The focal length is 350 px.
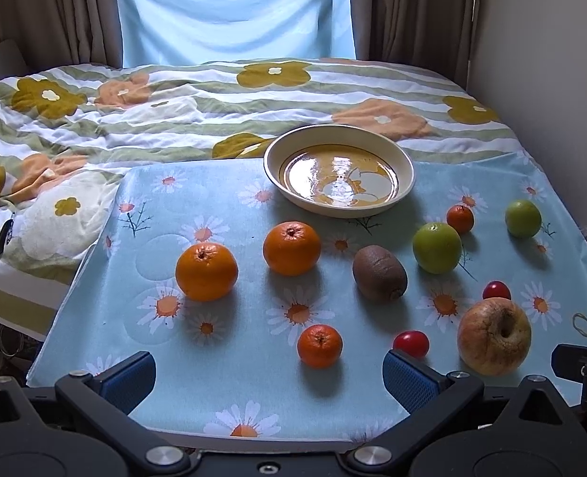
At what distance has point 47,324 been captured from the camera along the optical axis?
655mm

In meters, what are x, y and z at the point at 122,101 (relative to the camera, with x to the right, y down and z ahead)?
(-0.619, -0.524, 1.133)

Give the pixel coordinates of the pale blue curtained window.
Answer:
[234,3]

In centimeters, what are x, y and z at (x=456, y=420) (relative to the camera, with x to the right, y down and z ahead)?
(4.2, 4.4, 7.3)

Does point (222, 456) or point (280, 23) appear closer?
point (222, 456)

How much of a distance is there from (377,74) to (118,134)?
93.8 cm

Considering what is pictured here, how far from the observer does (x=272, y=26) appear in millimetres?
1470

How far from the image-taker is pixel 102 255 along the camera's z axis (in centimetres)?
36.5

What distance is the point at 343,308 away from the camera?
1.114 feet

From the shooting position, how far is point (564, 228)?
42.1 centimetres

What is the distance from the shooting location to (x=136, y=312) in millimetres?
332

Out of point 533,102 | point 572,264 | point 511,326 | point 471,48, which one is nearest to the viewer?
point 511,326

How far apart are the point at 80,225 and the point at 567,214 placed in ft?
3.082

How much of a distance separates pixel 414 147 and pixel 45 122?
117.6 centimetres

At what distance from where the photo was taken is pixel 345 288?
1.166 ft

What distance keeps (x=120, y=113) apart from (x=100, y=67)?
53.4 cm

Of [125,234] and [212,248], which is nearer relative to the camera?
[212,248]

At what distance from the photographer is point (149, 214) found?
435 mm
